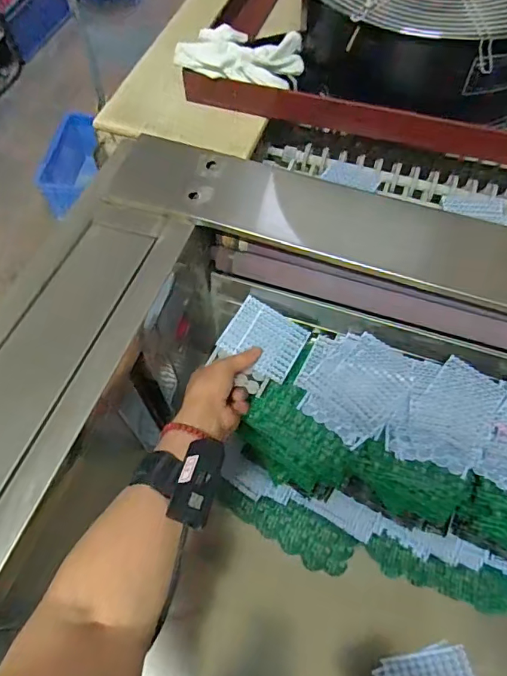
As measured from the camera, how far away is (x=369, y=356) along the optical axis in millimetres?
543

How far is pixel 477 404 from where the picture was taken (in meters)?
0.511

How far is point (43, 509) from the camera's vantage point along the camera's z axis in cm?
37.8

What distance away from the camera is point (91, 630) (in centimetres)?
32.2

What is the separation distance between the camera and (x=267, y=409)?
0.564m

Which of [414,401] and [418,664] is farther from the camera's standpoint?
[414,401]

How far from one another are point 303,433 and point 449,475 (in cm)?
16.5

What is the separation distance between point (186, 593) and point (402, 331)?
535mm

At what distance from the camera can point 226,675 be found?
1.008 m

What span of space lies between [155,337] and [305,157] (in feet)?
1.040

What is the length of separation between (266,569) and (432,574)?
57.0 cm

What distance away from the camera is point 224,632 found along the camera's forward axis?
1.035 metres

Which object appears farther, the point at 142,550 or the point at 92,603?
the point at 142,550

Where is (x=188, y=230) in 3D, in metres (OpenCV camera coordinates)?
(-0.068, -0.113, 0.500)

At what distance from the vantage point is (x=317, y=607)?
1.031 m

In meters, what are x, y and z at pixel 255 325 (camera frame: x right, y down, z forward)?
(0.003, -0.015, 0.580)

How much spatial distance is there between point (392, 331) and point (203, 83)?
0.369m

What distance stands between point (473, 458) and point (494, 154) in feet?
1.314

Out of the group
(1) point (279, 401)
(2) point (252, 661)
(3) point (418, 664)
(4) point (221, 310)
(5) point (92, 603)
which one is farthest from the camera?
(2) point (252, 661)

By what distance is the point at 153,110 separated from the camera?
0.589 meters

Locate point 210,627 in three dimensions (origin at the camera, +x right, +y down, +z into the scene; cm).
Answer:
(-9.3, 62.6, 103.6)

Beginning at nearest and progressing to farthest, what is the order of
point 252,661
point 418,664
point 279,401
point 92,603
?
1. point 92,603
2. point 418,664
3. point 279,401
4. point 252,661

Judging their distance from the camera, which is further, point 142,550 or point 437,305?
point 437,305
